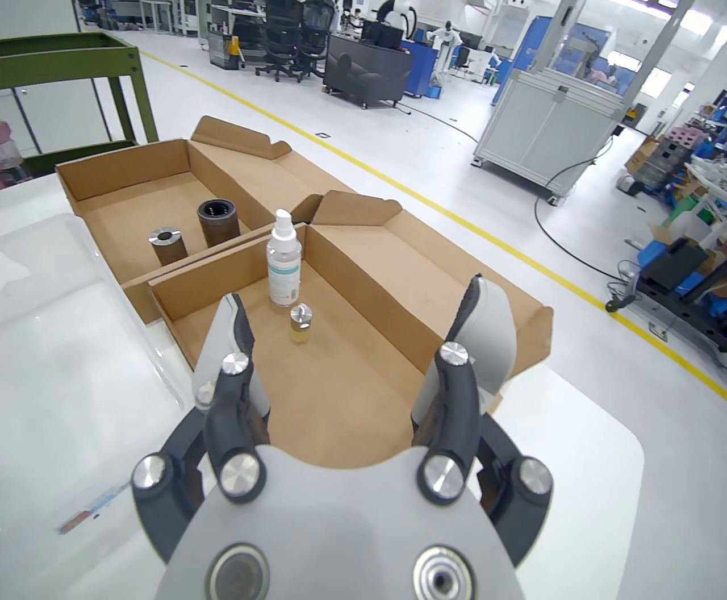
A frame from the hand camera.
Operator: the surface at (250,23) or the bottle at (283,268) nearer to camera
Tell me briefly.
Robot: Looks like the bottle at (283,268).
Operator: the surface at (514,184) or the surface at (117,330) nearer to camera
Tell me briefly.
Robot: The surface at (117,330) is closer.
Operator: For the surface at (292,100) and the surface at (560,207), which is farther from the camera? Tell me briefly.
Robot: The surface at (292,100) is further.
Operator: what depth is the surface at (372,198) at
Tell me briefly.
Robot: Maybe 49 cm.
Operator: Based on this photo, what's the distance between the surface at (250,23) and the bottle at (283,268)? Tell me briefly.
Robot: It's about 533 cm.
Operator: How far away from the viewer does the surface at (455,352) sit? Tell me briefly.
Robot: Around 9 cm.
